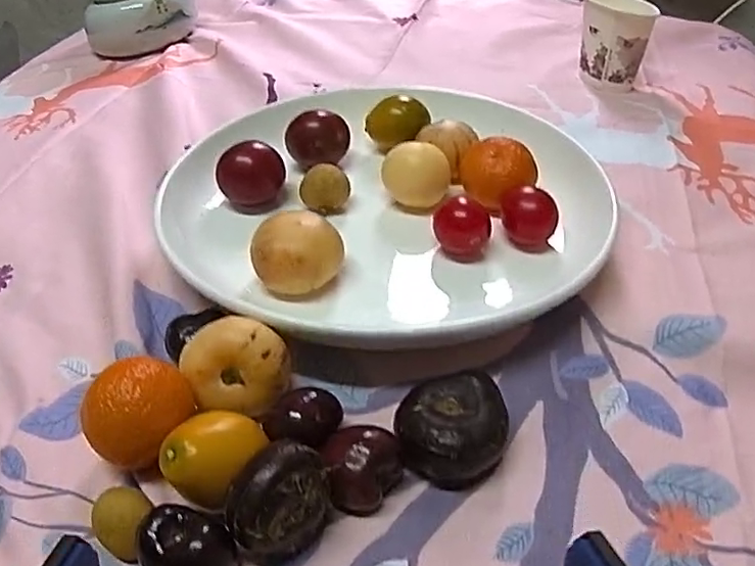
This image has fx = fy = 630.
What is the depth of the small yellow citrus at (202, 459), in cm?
22.7
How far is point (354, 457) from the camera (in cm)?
22.5
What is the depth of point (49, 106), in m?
0.548
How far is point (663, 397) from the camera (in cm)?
25.8
